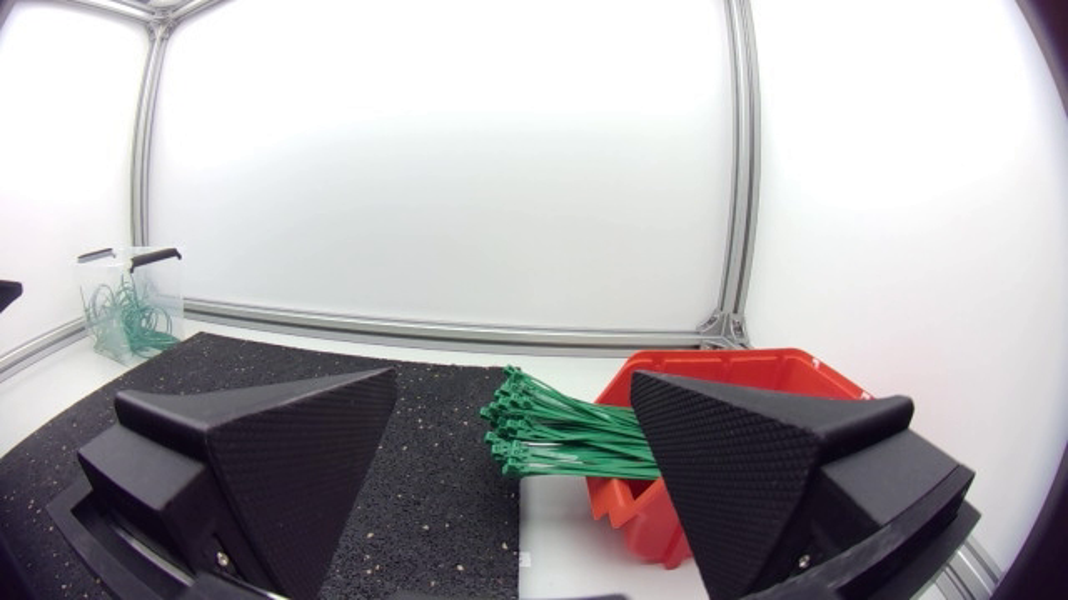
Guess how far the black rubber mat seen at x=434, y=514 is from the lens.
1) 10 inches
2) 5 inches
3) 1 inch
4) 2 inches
1
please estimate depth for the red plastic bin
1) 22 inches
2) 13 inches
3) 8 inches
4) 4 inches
3
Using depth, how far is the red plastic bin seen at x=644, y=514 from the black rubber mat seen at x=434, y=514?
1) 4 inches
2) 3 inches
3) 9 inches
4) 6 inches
4
